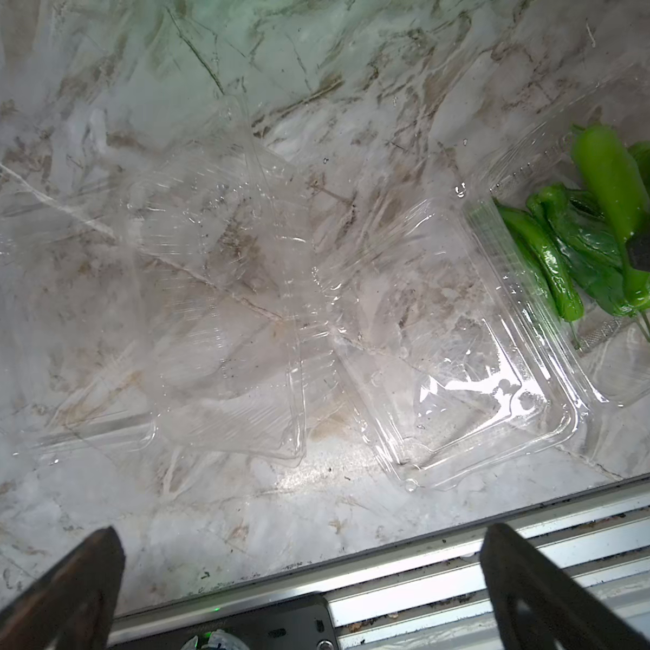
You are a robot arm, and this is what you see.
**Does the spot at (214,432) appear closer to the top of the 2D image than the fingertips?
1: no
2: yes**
2

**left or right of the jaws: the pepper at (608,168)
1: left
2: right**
2

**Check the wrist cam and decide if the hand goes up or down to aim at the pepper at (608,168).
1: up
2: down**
1

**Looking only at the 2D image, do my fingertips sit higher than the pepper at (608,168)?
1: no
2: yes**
1

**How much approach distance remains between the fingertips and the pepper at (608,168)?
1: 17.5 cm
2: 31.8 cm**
1

